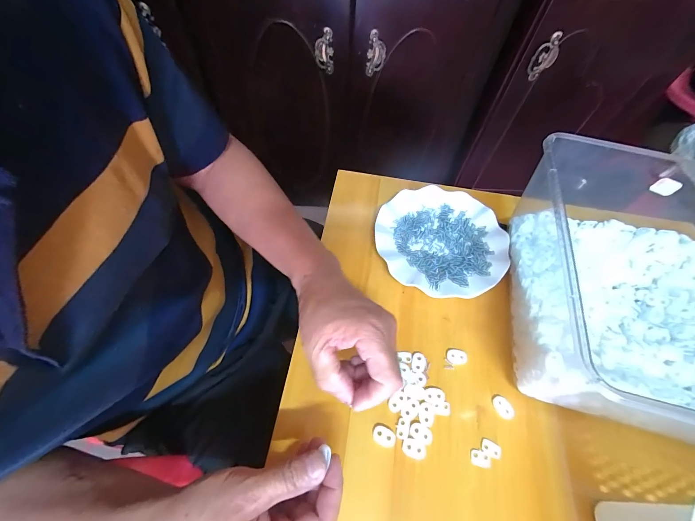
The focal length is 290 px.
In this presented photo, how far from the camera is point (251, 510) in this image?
0.205m

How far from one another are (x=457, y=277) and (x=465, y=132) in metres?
0.572

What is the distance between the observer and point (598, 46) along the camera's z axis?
614mm

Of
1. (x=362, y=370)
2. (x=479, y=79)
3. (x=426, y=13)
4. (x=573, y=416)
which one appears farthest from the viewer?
(x=479, y=79)

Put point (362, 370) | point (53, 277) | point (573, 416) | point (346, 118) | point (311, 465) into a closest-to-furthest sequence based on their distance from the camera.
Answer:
point (53, 277) → point (311, 465) → point (362, 370) → point (573, 416) → point (346, 118)

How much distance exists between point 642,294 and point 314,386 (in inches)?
17.08

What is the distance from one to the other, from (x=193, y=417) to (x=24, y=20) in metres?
0.374

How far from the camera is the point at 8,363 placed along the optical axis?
173 millimetres

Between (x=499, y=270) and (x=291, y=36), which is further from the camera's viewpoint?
(x=291, y=36)

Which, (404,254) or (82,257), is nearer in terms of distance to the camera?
(82,257)

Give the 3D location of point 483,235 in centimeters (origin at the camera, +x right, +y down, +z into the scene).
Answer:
(19.9, -3.7, 43.1)

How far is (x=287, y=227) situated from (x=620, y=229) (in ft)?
1.488

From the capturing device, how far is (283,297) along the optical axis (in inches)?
18.81

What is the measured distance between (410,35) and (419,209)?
43.1 cm

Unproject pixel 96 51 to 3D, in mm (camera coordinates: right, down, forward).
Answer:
(-150, -125, 177)

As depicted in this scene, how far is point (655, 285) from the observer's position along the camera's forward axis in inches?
15.23

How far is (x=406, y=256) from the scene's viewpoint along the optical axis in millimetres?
411

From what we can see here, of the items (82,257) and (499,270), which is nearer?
(82,257)

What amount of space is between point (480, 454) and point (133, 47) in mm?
452

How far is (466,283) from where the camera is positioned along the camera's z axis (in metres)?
0.385

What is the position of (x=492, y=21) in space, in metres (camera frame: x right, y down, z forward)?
(0.298, -0.492, 0.608)

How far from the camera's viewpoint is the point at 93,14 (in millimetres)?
172

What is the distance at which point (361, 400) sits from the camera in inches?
9.23
